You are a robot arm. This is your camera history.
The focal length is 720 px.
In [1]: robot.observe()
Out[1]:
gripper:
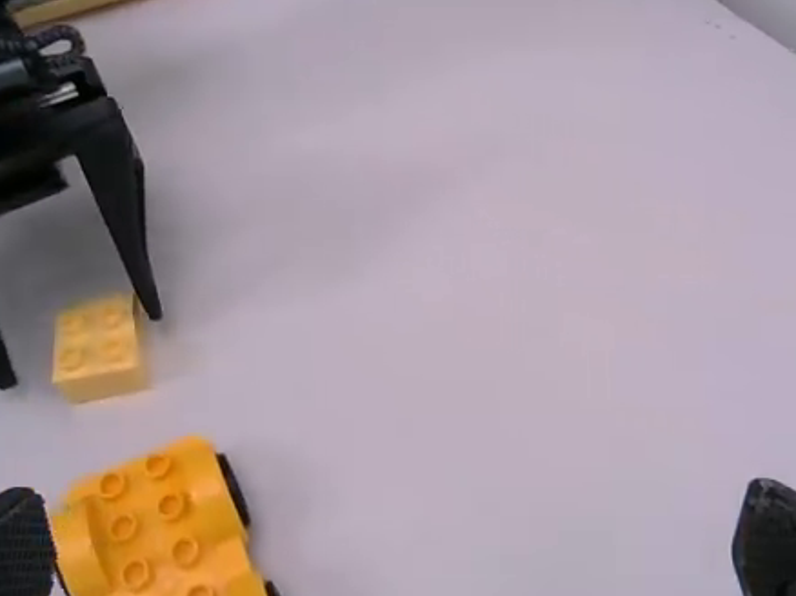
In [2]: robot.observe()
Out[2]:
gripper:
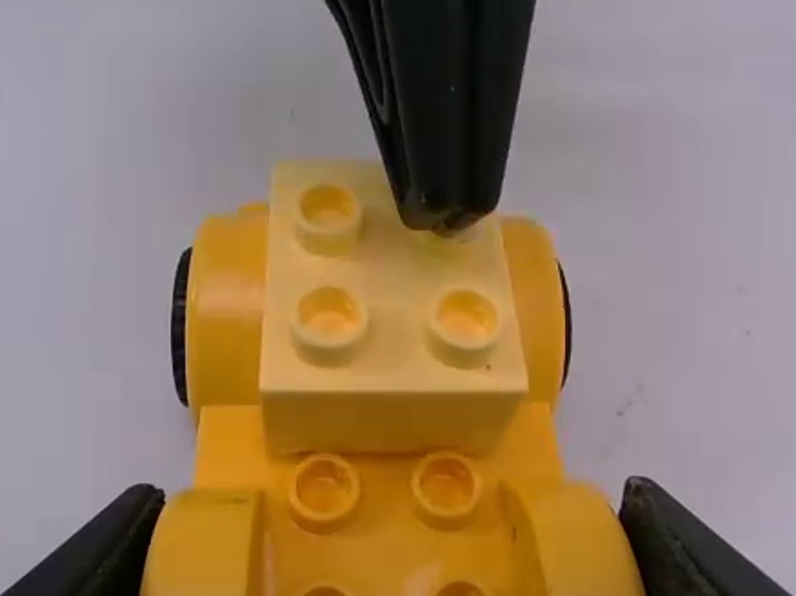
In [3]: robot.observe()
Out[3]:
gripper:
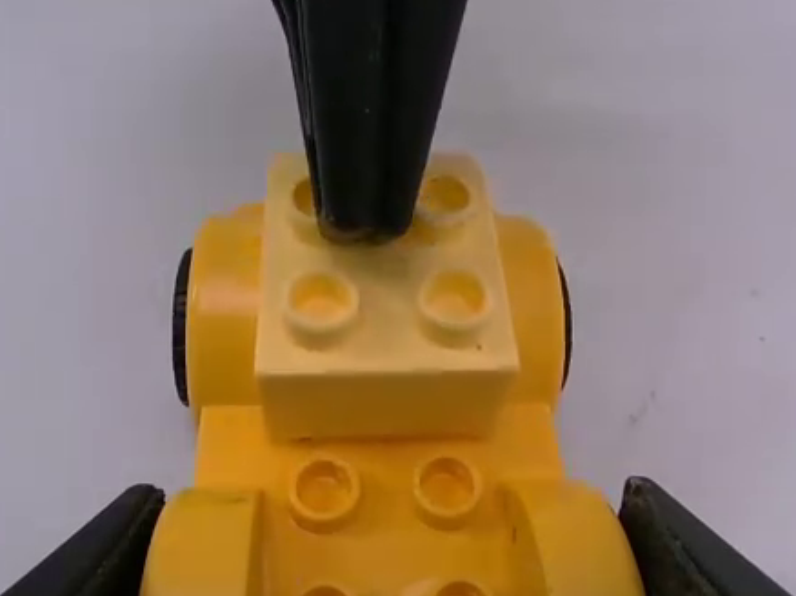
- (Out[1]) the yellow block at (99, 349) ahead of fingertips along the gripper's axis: 0.16m.
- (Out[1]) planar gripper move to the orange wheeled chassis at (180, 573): Left: 0.07m, then down: 0.11m.
